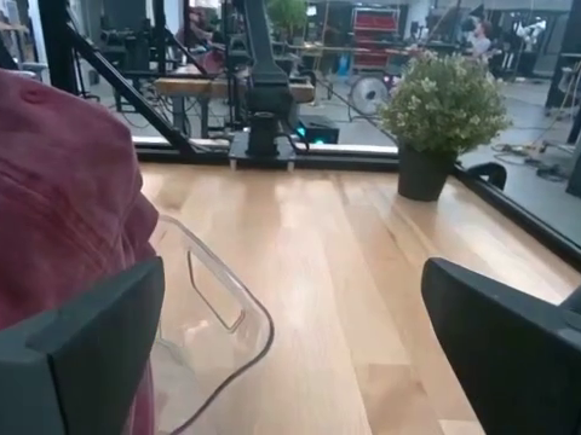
farther from lens, point (306,413) or point (34,90) - point (306,413)
straight-line distance point (270,131) to point (34,90) - 60.8 centimeters
distance between point (69,326) and point (438,105) - 55.4 centimeters
point (69,326) depth - 6.3 centimeters
estimated depth of point (263,210) - 58.7 centimeters
point (270,131) observed depth - 73.6 centimeters
distant one of point (556,411), point (438,105) - point (438,105)
